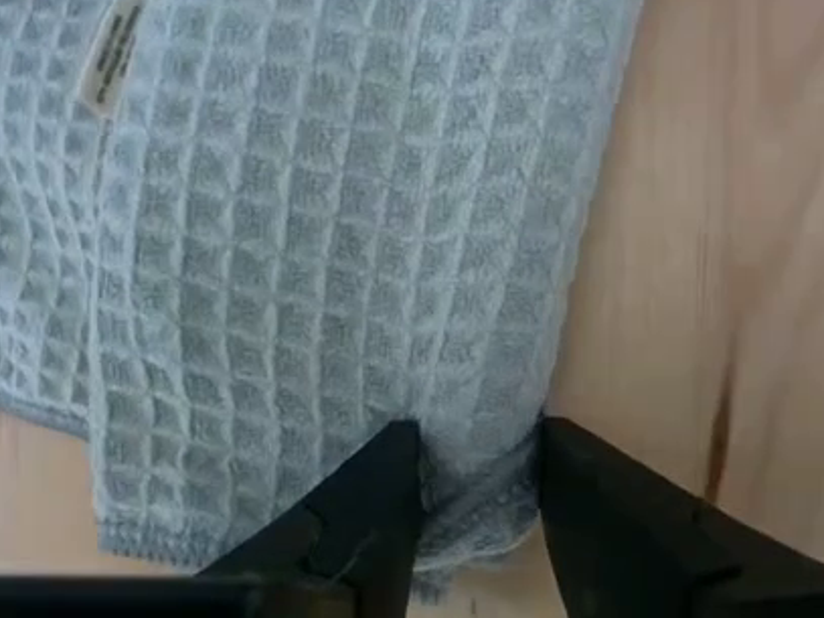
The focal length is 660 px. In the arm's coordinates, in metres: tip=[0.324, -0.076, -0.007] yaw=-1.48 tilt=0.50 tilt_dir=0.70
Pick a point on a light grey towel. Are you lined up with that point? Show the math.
Light grey towel: at (258, 264)
Going straight down, the gripper lands at: (471, 459)
Offset right in the picture ≈ -0.036 m
Offset up in the picture ≈ 0.033 m
Picture right, in the arm's axes = (cos(yaw), sin(yaw)) = (cos(-1.48), sin(-1.48)) = (0.091, -0.996)
Picture up, in the arm's axes = (-sin(yaw), cos(yaw)) = (0.996, 0.091)
Move = offset right × picture right + offset up × picture up = -0.036 × (0.091, -0.996) + 0.033 × (0.996, 0.091) = (0.030, 0.039) m
Goal = tip + move = (0.324, -0.076) + (0.030, 0.039) = (0.354, -0.037) m
Distance to move = √(0.030² + 0.039²) = 0.049 m
Lined up (within 0.02 m)? 0.049 ≥ 0.02, so no
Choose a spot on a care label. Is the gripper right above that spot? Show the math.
Care label: at (114, 41)
Going straight down, the gripper lands at: (471, 459)
Offset right in the picture ≈ -0.068 m
Offset up in the picture ≈ 0.079 m
Picture right, in the arm's axes = (cos(yaw), sin(yaw)) = (cos(-1.48), sin(-1.48)) = (0.091, -0.996)
Picture up, in the arm's axes = (-sin(yaw), cos(yaw)) = (0.996, 0.091)
Move = offset right × picture right + offset up × picture up = -0.068 × (0.091, -0.996) + 0.079 × (0.996, 0.091) = (0.072, 0.075) m
Goal = tip + move = (0.324, -0.076) + (0.072, 0.075) = (0.396, -0.001) m
Distance to move = √(0.072² + 0.075²) = 0.104 m
Lined up (within 0.02 m)? 0.104 ≥ 0.02, so no
